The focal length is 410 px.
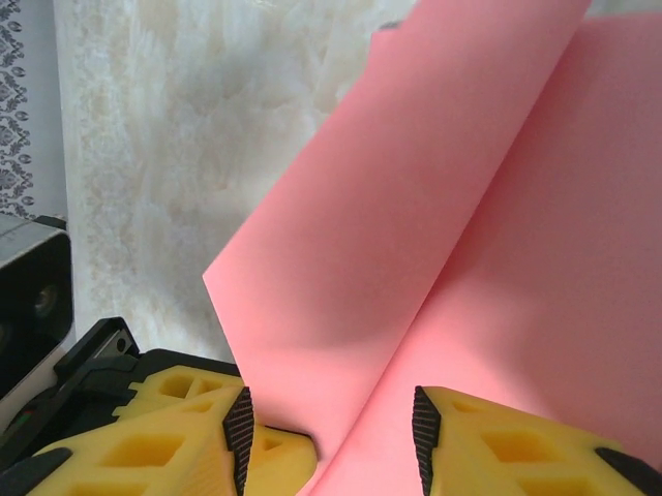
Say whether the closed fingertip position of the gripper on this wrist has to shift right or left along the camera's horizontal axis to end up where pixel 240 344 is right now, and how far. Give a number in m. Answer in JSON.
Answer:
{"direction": "left", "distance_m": 0.026}

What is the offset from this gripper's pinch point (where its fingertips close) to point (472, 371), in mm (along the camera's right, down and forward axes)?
(37, -4, 15)

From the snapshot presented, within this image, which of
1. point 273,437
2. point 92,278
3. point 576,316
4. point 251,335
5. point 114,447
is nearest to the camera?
point 114,447

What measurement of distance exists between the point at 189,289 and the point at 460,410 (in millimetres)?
207

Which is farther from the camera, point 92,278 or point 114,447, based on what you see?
point 92,278

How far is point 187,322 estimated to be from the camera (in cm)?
25.8

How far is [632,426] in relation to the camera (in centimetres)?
8.1

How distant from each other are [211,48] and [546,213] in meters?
0.19

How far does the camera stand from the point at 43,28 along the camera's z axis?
1.871 ft

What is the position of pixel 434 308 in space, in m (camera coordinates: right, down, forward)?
(0.029, 0.016, 0.116)

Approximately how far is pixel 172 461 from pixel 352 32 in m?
0.13

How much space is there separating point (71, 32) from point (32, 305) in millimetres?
485

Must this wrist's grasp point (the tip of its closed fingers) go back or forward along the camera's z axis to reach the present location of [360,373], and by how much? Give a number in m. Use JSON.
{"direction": "forward", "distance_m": 0.027}

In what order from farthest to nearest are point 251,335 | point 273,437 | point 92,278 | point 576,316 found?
point 92,278
point 273,437
point 251,335
point 576,316

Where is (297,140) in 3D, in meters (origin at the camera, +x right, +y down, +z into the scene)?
(-0.013, -0.044, 0.158)

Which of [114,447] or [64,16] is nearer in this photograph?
[114,447]

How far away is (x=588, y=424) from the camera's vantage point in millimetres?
87

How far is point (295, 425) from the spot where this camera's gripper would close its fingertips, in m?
0.05

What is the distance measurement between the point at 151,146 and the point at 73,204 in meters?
0.33

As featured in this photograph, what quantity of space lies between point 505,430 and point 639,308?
0.123 feet

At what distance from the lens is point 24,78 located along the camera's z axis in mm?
563

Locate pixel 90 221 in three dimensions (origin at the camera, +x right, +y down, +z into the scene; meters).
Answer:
(-0.276, -0.035, 0.462)

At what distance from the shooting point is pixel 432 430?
0.268 feet

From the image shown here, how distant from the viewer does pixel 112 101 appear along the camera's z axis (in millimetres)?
357

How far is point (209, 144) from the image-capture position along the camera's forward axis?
21.6 centimetres

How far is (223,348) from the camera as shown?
220 mm

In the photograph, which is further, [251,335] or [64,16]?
[64,16]
